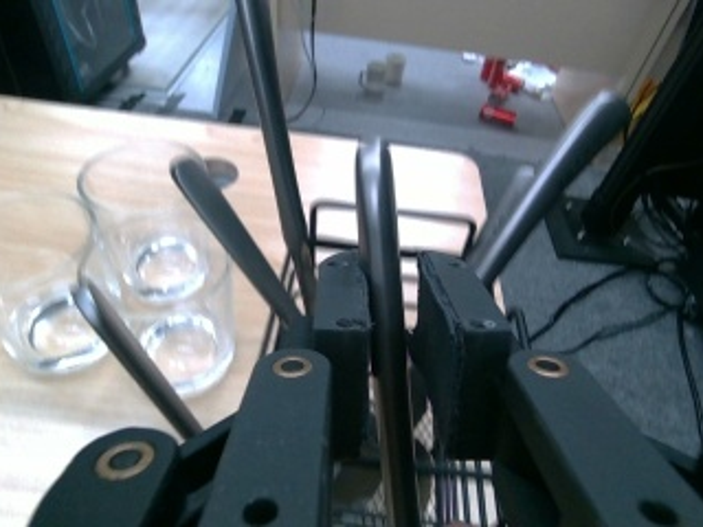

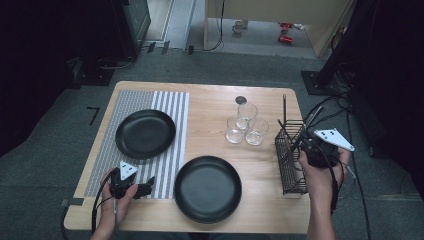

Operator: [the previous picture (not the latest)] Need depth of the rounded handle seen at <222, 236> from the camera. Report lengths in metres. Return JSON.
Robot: {"result_m": 0.153}
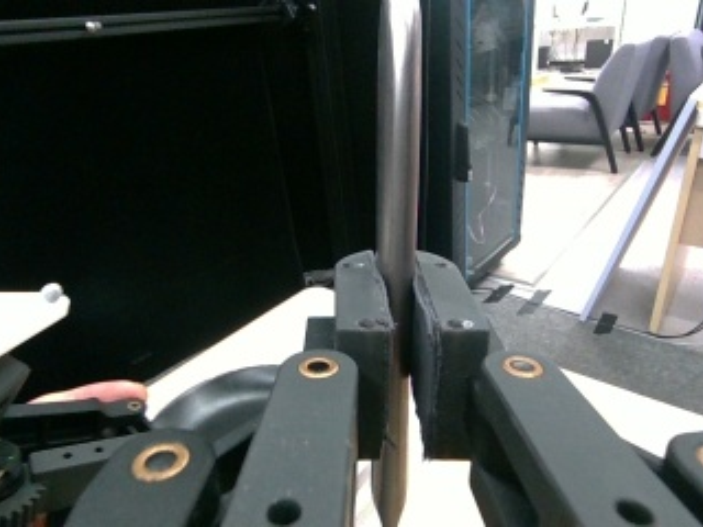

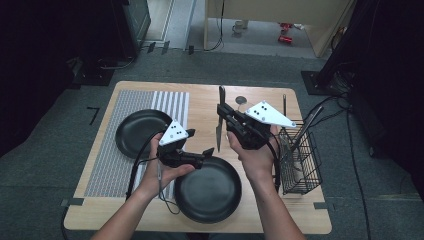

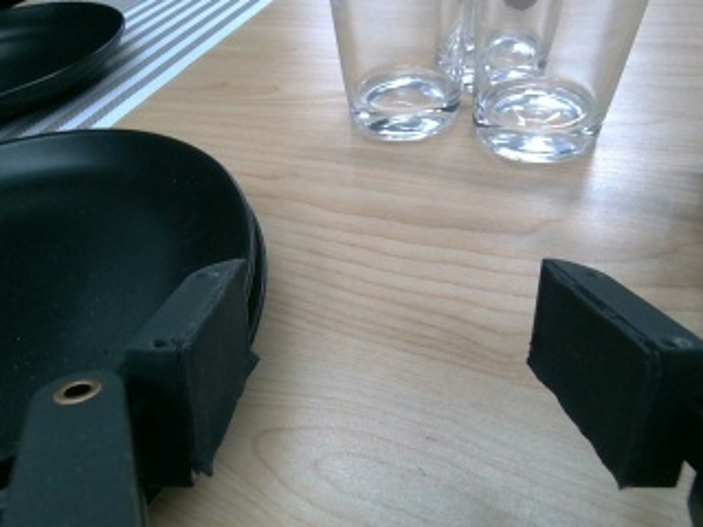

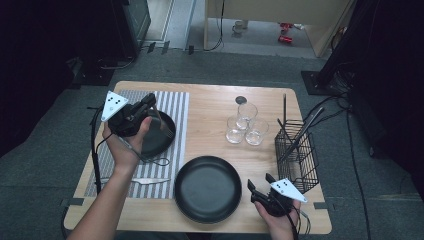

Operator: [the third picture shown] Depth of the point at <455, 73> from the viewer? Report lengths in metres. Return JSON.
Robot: {"result_m": 1.377}
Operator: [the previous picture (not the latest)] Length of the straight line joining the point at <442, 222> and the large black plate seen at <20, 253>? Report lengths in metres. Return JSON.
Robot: {"result_m": 0.183}
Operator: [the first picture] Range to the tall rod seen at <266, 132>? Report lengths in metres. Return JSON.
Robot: {"result_m": 0.164}
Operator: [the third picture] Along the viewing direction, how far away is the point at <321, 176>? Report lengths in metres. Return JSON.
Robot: {"result_m": 1.629}
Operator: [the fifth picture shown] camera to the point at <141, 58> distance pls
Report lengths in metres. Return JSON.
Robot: {"result_m": 0.389}
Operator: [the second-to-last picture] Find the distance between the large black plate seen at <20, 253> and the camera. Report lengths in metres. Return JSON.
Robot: {"result_m": 0.203}
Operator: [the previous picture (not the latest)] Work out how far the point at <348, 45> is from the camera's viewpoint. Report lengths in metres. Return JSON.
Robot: {"result_m": 0.238}
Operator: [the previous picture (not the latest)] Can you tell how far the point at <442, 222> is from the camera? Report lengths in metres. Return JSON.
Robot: {"result_m": 0.213}
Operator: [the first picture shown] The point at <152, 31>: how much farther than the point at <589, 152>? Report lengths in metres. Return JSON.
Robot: {"result_m": 2.027}
